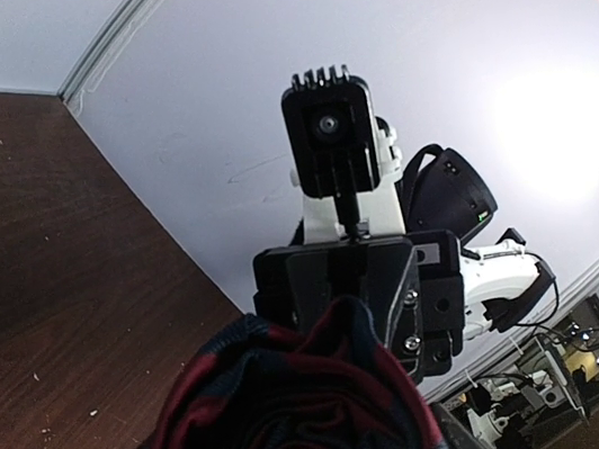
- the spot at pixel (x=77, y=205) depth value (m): 0.510
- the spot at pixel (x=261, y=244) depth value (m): 0.705
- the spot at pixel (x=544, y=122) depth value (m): 0.571
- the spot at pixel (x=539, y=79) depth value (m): 0.556
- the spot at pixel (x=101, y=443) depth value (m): 0.294
